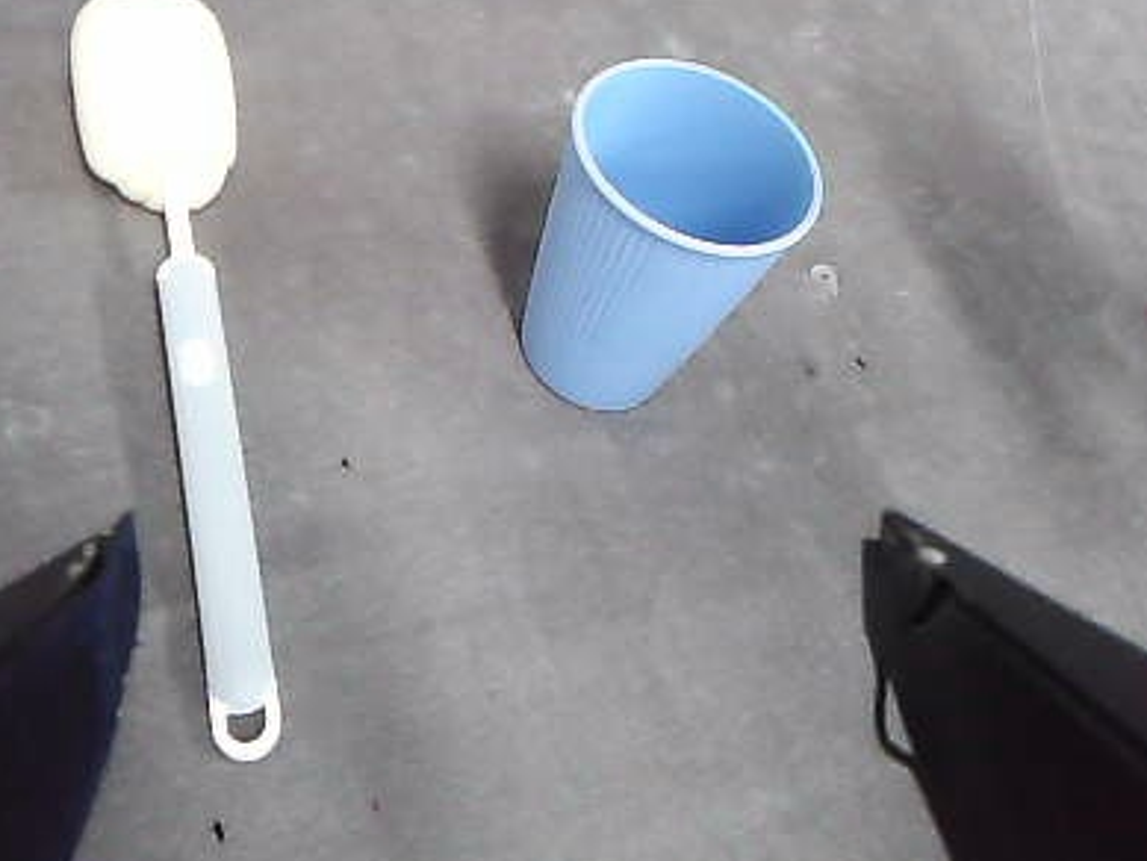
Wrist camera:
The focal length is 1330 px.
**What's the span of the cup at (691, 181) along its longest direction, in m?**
The real-world length of the cup at (691, 181) comes to approximately 0.118 metres.

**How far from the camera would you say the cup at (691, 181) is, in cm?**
The cup at (691, 181) has a depth from the camera of 46.3 centimetres.

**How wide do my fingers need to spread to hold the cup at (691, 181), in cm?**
Measured across, the cup at (691, 181) comes to 7.2 centimetres.

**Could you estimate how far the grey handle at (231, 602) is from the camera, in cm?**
From the viewpoint of this photo, the grey handle at (231, 602) is 38.8 centimetres away.

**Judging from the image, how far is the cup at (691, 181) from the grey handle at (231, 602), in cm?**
The grey handle at (231, 602) lies at a distance from the cup at (691, 181) of about 20.7 centimetres.

